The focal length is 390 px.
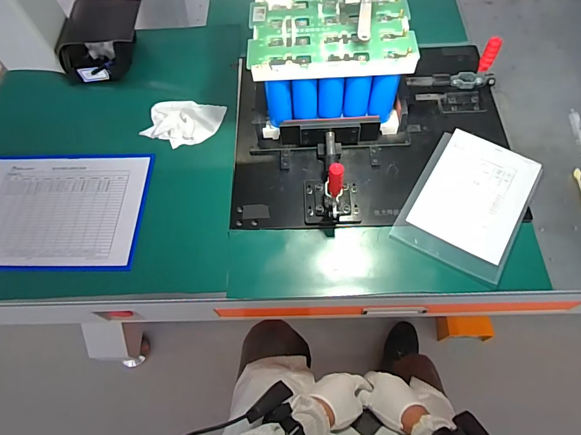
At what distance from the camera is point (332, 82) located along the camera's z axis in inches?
23.55

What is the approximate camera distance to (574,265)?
575 millimetres

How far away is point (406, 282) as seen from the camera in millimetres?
600

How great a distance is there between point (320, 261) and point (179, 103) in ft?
1.331

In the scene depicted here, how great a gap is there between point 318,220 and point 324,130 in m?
0.154

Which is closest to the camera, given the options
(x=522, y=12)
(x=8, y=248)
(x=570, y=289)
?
(x=570, y=289)

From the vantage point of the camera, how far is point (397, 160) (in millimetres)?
666

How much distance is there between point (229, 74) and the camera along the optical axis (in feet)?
2.584

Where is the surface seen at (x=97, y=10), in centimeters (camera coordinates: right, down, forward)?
(-39.1, -42.0, 78.8)

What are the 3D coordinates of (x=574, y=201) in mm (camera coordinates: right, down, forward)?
(451, -25, 617)

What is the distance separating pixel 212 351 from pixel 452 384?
0.796 meters

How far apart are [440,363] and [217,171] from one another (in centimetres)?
97.5

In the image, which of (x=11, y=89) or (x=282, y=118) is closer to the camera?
(x=282, y=118)

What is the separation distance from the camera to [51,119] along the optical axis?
29.81 inches

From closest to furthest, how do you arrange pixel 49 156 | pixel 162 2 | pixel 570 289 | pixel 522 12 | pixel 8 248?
pixel 570 289 → pixel 8 248 → pixel 49 156 → pixel 522 12 → pixel 162 2

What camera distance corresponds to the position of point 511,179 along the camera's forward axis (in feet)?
2.066

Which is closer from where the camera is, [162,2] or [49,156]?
[49,156]

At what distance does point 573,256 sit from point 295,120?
0.473m

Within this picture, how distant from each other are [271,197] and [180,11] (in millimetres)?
1247

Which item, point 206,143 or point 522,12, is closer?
point 206,143

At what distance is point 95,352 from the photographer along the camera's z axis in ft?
3.588

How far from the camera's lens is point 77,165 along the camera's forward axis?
0.708 meters

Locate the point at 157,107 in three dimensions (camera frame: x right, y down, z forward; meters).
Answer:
(-0.253, -0.209, 0.739)
